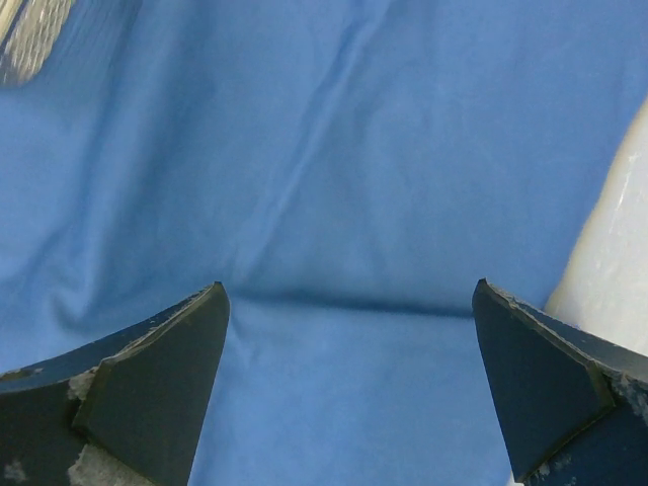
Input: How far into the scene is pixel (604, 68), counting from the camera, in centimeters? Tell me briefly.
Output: Pixel (604, 68) has a depth from the camera of 35.3 centimeters.
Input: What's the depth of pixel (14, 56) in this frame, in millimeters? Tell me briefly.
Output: The depth of pixel (14, 56) is 231 millimeters.
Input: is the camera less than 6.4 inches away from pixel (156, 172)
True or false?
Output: false
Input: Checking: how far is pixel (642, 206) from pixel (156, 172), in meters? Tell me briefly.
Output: The straight-line distance between pixel (642, 206) and pixel (156, 172) is 0.375 meters.
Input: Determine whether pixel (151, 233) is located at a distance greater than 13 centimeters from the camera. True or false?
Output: true
